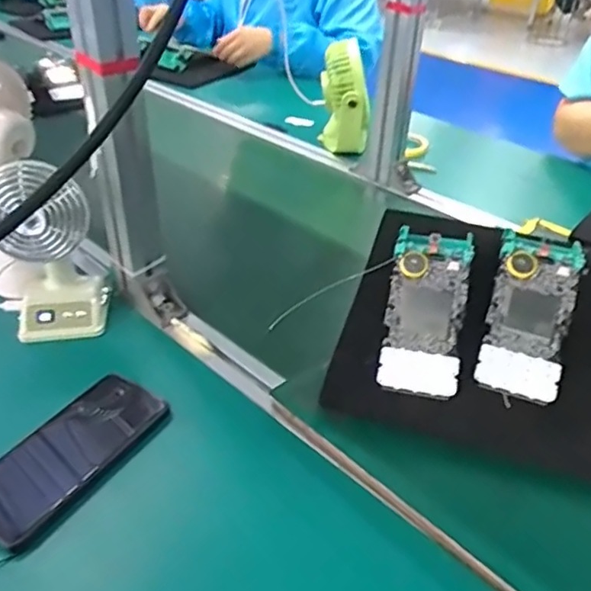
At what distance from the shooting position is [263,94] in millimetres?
1428

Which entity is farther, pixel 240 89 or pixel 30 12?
pixel 30 12

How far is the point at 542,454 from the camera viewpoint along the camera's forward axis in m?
0.472

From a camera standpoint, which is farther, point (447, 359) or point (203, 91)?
point (203, 91)

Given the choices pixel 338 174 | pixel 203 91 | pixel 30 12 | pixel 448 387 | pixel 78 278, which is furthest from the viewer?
pixel 30 12

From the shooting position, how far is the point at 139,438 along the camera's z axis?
50.7 cm

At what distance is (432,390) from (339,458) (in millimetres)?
97

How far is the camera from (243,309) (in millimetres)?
1017

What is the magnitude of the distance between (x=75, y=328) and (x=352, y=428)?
30.5cm

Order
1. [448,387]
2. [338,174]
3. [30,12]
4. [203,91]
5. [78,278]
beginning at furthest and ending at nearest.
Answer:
1. [30,12]
2. [203,91]
3. [338,174]
4. [78,278]
5. [448,387]

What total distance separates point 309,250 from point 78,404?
1.537 ft

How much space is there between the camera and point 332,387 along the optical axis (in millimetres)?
519

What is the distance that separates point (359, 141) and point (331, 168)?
0.374 feet

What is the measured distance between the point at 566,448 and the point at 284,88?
3.871 feet

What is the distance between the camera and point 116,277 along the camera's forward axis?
2.111 feet

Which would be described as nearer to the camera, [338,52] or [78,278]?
[78,278]

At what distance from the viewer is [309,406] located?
0.516m

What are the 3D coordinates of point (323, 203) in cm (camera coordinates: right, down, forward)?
(4.7, -15.0, 96.6)

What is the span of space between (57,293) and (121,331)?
75 millimetres

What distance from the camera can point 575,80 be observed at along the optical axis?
1.037 meters

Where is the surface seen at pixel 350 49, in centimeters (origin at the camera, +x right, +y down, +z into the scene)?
(8.9, -39.9, 95.3)

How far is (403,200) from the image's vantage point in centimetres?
94.4

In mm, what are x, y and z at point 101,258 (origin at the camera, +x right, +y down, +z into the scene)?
(-254, -48, 777)
